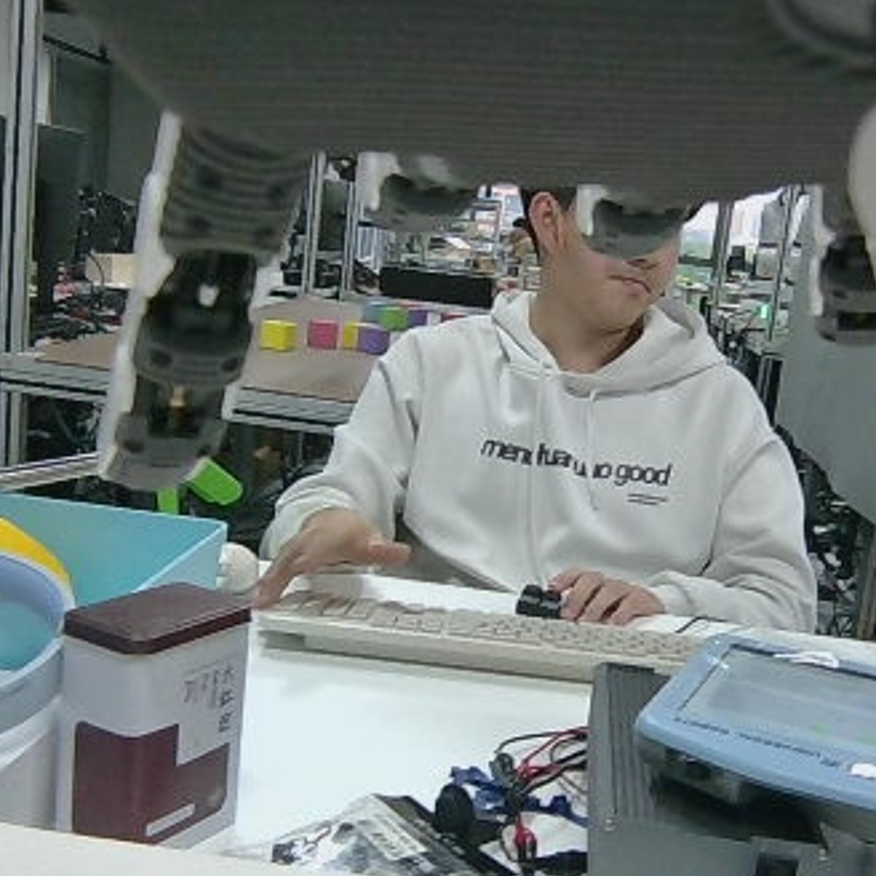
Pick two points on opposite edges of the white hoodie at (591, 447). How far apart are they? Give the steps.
Actual size ≈ 53.0 cm
Edges: (354, 413), (798, 477)
Size in the image = sqrt((798 - 354)^2 + (477 - 413)^2) = 449 px
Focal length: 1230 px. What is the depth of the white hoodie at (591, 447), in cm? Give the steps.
Depth = focal length * actual size / size in the image = 1230 * 53.0 / 449 = 145.2 cm
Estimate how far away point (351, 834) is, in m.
0.661
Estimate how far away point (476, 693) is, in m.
0.937
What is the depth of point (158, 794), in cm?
63.9
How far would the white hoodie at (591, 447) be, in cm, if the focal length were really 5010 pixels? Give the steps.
Depth = focal length * actual size / size in the image = 5010 * 53.0 / 449 = 591.4 cm
